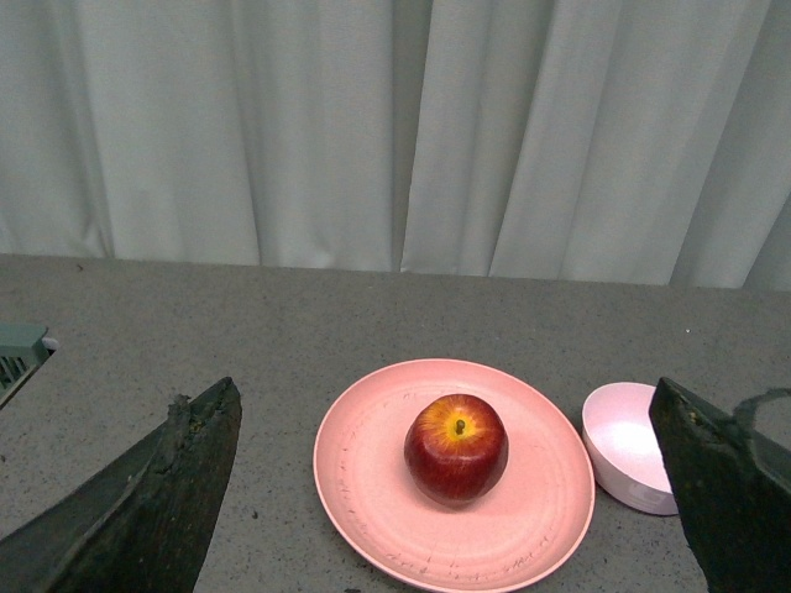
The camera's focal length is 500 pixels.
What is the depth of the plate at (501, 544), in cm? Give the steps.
Physical size ≈ 22.3 cm
Edges: (314, 476), (592, 476)
Size in pixels = 592 - 314 = 278 px
Distance from the camera = focal length * physical size / size in pixels = 500 * 22.3 / 278 = 40.1 cm
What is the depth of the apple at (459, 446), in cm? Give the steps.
Physical size ≈ 7.8 cm
Edges: (411, 474), (502, 423)
Size in pixels = sqrt((502 - 411)^2 + (474 - 423)^2) = 104 px
Distance from the camera = focal length * physical size / size in pixels = 500 * 7.8 / 104 = 37.5 cm
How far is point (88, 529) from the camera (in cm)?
6.1
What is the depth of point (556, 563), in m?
0.332
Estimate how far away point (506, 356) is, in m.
0.562
